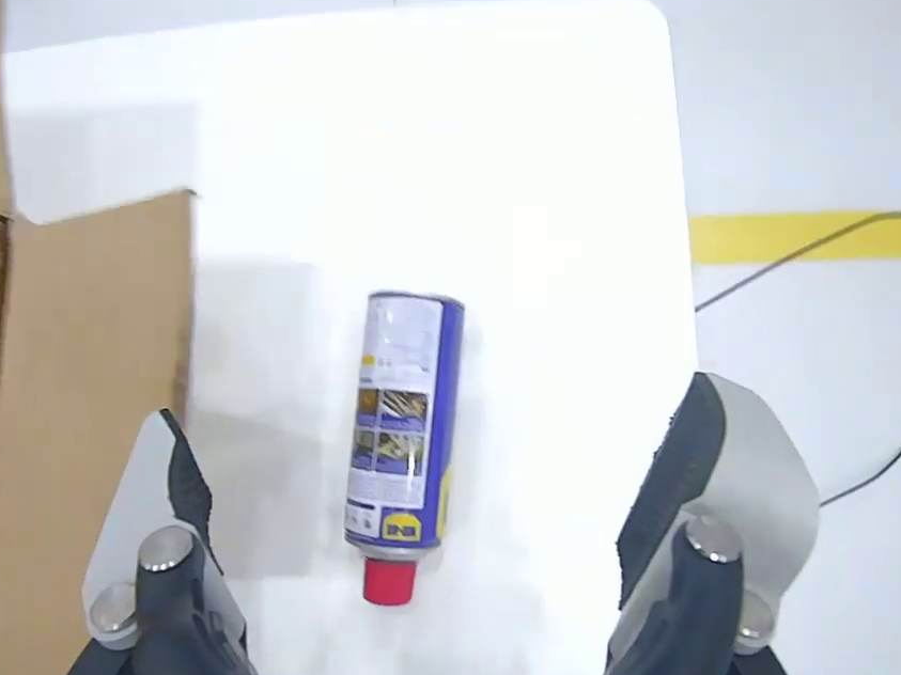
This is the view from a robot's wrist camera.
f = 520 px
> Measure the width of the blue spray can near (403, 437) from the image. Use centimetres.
6 cm, roughly.
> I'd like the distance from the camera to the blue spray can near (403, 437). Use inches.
12 in from the camera.
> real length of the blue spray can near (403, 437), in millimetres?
Around 191 mm long.
